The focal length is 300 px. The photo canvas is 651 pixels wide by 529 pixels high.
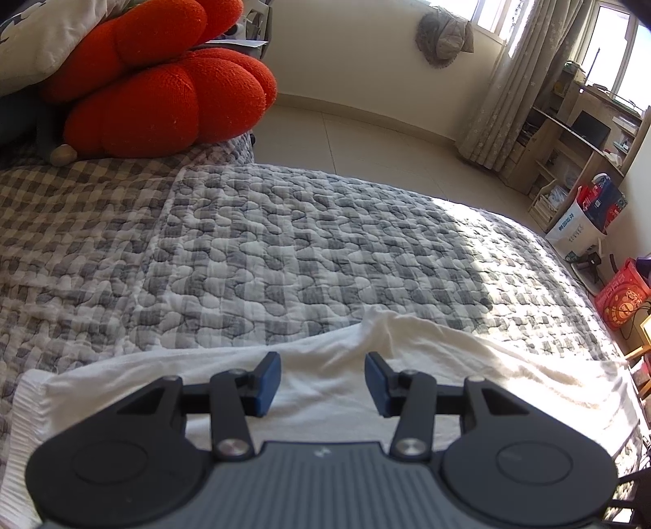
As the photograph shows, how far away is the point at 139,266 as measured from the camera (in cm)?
22.2

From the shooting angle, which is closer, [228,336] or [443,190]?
[228,336]

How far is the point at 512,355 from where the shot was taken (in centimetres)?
22.9

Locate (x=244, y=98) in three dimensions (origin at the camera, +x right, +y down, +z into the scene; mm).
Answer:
(-104, -253, 345)

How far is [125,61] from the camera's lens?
255 mm

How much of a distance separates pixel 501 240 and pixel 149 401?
462 millimetres

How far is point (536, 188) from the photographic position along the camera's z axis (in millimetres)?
1943

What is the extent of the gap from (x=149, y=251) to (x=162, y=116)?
187 mm

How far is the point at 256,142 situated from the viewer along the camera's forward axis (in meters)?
1.369

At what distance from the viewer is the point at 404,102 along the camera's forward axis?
6.212 feet

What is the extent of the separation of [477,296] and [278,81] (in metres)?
2.107

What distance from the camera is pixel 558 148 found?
5.492ft

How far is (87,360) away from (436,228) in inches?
15.08

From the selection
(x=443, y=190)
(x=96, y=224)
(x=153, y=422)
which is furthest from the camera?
(x=443, y=190)

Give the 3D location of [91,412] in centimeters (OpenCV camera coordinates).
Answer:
(-13.1, 7.2, 12.6)

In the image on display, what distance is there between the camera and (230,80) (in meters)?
0.324

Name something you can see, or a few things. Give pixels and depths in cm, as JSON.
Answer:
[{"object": "white box", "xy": [573, 235], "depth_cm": 135.2}, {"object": "orange cushion", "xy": [163, 92], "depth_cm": 27.6}]
